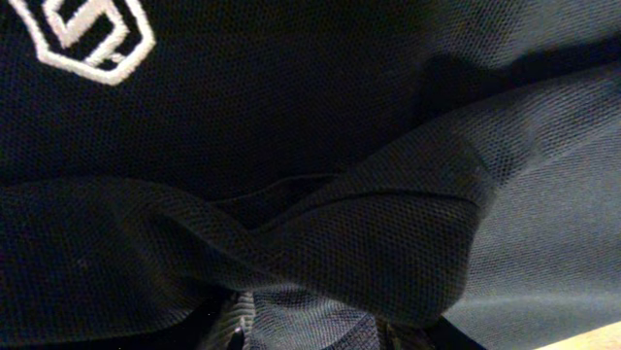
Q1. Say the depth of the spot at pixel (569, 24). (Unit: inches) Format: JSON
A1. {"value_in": 3.3}

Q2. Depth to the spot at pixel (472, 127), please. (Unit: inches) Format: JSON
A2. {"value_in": 3.2}

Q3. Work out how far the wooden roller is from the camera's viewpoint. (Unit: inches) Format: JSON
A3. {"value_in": null}

